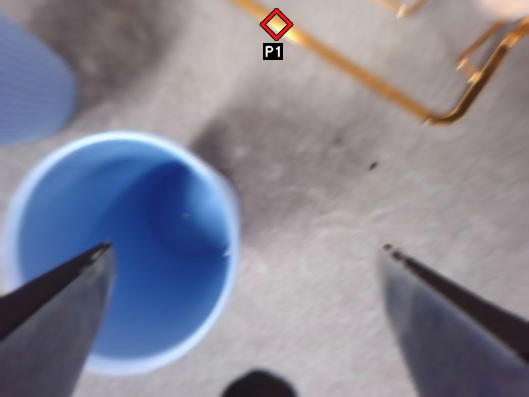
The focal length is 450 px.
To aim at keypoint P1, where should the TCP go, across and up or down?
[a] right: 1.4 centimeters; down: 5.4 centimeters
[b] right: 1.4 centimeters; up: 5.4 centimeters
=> [b]
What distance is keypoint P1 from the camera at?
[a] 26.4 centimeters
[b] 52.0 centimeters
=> [a]
